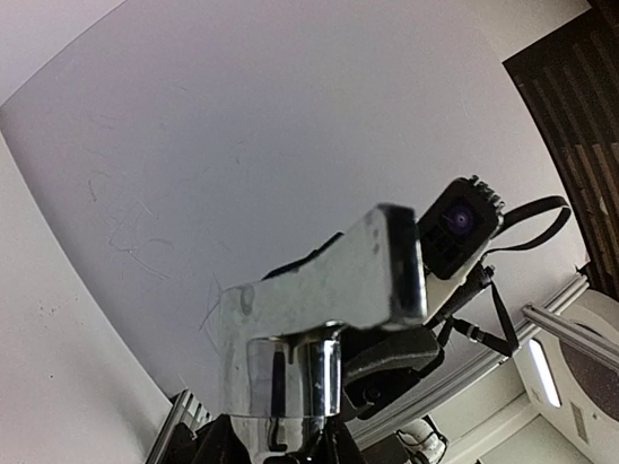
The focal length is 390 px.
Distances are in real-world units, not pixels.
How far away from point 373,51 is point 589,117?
1.699 meters

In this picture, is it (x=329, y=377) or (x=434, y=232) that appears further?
(x=434, y=232)

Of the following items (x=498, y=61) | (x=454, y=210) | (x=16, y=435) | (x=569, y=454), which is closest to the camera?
(x=454, y=210)

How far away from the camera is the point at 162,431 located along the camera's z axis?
0.599 meters

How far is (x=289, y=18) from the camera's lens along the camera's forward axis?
2.172 feet

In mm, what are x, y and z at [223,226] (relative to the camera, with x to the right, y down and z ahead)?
(-160, -11, 702)

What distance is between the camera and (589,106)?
158.8 cm

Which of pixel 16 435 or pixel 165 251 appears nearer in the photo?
pixel 16 435

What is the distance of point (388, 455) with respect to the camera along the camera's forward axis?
1.440 metres

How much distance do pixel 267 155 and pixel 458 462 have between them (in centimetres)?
598.0

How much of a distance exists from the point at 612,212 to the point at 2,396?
2.664m

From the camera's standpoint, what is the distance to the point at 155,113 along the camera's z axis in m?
0.669

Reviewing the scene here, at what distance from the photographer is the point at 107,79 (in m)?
0.653

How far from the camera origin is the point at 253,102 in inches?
26.72

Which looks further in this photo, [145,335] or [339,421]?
[145,335]

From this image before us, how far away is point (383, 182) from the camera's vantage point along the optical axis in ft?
2.328

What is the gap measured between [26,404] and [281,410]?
1.610 feet

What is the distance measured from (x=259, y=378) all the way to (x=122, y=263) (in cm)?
71.1

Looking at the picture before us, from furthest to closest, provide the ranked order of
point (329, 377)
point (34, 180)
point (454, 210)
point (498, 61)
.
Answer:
point (498, 61) → point (34, 180) → point (454, 210) → point (329, 377)

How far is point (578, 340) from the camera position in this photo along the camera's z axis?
0.567 m

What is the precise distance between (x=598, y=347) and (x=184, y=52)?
0.928m

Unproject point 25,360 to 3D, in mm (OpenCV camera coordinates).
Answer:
(-386, 179, 406)

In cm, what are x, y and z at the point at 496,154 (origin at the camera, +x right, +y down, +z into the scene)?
(38.4, -15.8, 71.5)
